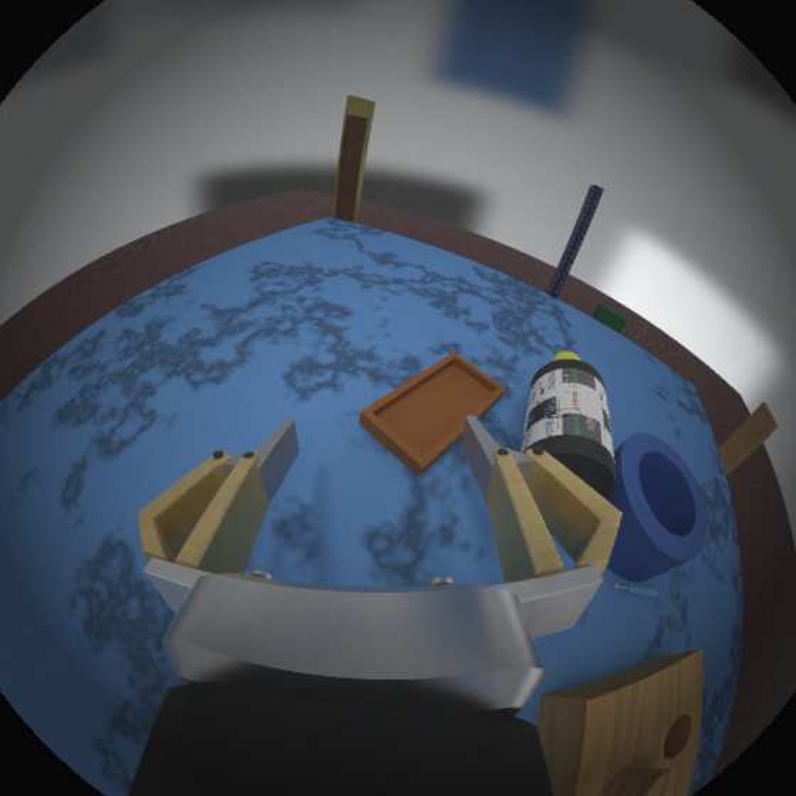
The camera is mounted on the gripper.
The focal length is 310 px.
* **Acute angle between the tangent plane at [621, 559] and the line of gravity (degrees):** 0°
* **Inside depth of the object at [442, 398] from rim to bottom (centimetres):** 0.8 cm
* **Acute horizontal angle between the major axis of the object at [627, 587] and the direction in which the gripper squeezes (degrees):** 23°
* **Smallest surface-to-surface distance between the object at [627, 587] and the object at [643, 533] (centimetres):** 0.5 cm
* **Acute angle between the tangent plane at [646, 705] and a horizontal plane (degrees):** 0°
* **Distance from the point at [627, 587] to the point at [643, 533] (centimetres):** 5.4 cm
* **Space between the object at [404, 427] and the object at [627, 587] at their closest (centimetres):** 16.6 cm
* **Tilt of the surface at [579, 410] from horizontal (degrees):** 18°
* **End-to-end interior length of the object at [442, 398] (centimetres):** 10.3 cm
